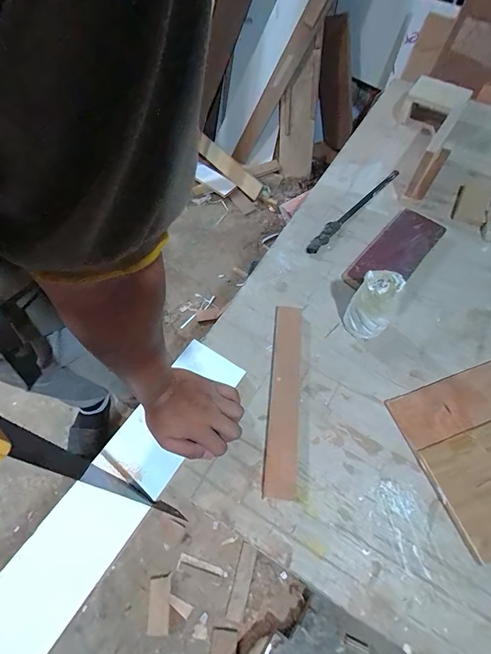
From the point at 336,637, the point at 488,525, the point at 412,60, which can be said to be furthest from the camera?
the point at 412,60

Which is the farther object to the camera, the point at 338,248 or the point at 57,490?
the point at 57,490

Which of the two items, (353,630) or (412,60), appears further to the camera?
(412,60)

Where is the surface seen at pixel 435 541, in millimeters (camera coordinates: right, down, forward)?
(229, 259, 411)

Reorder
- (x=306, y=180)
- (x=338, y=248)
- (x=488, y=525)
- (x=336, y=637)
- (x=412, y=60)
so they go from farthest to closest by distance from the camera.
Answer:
(x=306, y=180)
(x=412, y=60)
(x=336, y=637)
(x=338, y=248)
(x=488, y=525)

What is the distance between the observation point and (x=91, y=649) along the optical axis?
890mm

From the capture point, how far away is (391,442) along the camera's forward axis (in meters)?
0.47

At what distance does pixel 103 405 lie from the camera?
43.97 inches

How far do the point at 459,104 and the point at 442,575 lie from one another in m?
0.87

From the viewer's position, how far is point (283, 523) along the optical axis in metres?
0.42

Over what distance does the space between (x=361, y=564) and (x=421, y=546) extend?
78mm

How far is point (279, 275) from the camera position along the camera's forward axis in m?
0.61

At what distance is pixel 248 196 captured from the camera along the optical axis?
1.78 metres

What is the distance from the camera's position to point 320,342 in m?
0.54

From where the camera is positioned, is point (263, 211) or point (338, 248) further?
point (263, 211)

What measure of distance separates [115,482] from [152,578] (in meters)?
0.73

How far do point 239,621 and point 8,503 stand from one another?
0.74 m

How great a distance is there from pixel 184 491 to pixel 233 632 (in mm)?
744

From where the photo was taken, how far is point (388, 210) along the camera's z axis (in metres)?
0.70

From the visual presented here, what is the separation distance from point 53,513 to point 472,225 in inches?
33.49

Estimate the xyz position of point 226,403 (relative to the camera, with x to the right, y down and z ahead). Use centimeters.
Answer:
(-2.6, 10.2, 45.1)

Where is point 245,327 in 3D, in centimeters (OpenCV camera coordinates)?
(0.0, 0.1, 55.4)

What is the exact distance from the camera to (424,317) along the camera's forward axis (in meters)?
0.57
